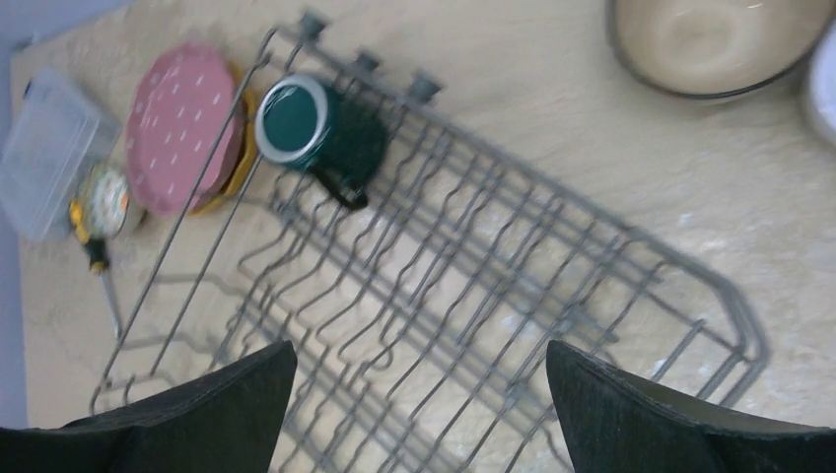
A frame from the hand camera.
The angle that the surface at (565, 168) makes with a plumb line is 90 degrees.
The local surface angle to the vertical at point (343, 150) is 5 degrees.
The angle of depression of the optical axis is 68 degrees.
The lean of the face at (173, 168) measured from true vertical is 84 degrees.
